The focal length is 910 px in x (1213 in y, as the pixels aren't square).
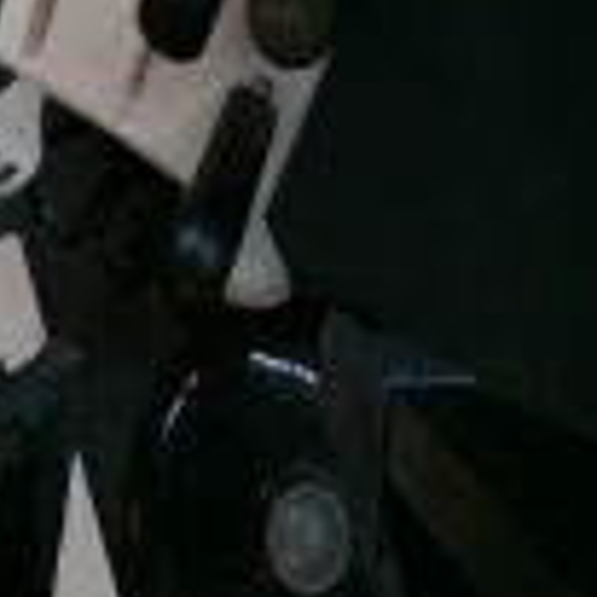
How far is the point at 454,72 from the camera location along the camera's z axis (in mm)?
313

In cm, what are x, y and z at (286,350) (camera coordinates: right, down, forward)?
(-0.4, 1.2, 29.3)

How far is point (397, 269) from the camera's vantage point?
1.003ft

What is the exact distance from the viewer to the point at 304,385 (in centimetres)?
29.3

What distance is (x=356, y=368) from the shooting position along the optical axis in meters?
0.130

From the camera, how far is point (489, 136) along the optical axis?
0.313m

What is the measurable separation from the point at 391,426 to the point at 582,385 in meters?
0.209

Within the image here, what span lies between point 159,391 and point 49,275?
4.6 cm

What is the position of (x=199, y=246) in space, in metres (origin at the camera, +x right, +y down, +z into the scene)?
(-0.017, -0.007, 0.151)

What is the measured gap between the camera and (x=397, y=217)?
0.307 meters

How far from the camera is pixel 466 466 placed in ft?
0.326

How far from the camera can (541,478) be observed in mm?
98

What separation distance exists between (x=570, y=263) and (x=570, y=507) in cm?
23.1

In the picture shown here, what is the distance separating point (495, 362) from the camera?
0.308 m

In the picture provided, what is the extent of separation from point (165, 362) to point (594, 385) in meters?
0.138

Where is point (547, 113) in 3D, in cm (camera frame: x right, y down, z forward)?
(8.1, -4.6, 31.6)
